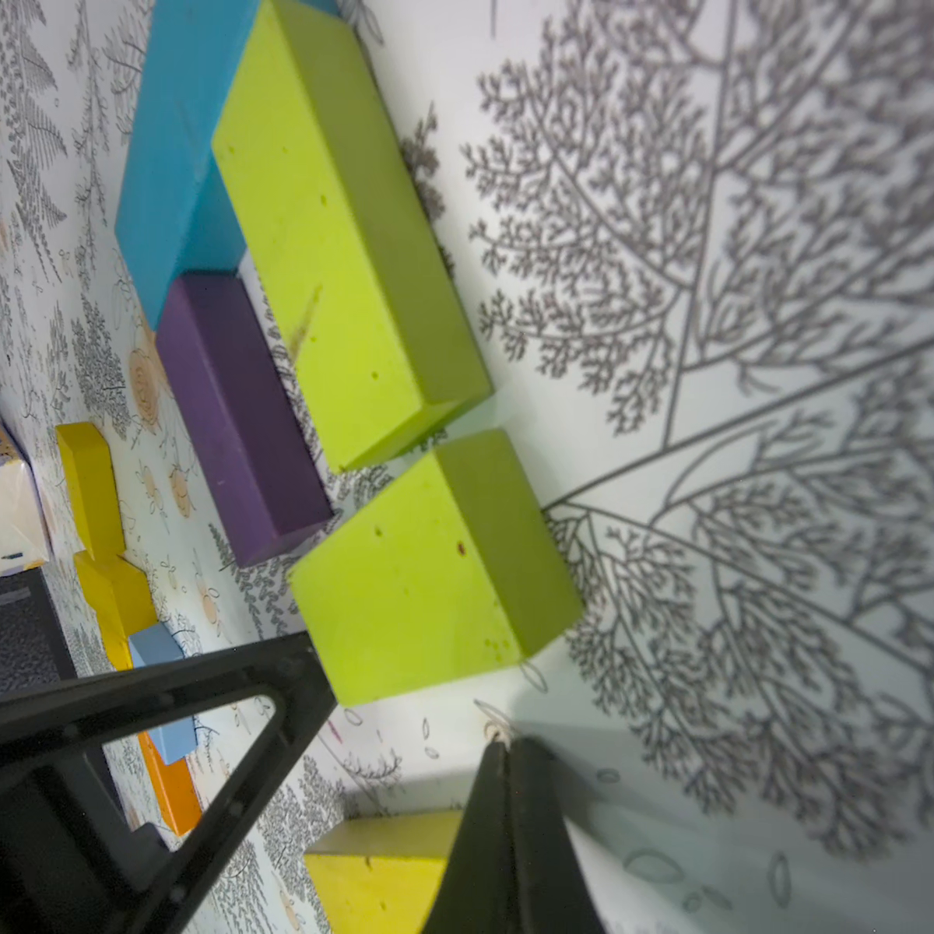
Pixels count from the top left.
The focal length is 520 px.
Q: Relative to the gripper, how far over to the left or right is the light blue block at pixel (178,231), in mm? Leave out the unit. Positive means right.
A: -69
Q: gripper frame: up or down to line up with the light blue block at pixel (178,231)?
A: up
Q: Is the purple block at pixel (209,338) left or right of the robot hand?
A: left
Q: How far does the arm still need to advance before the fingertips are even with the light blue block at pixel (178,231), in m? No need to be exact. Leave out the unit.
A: 0.06
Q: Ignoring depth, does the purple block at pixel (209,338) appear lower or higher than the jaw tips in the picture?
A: higher
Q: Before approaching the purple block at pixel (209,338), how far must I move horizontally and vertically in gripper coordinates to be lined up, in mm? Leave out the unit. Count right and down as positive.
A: (-67, -60)
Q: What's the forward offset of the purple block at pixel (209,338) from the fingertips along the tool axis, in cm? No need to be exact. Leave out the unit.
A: 5
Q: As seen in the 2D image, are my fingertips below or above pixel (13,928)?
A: above
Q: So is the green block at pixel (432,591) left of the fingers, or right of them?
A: left
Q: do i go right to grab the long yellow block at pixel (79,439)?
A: no
